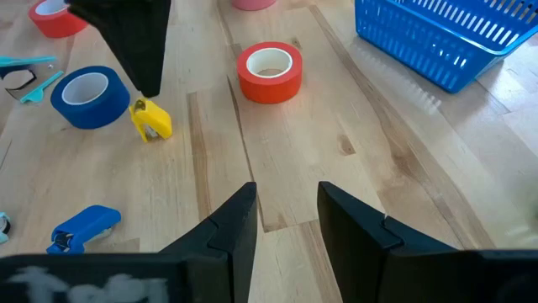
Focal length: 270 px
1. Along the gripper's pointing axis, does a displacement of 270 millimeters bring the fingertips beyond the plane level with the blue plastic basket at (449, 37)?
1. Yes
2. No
1. Yes
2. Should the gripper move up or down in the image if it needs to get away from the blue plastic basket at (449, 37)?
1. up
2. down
2. down
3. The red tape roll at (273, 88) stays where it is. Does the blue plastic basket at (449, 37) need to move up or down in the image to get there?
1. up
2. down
2. down
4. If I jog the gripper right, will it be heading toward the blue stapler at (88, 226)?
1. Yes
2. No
2. No
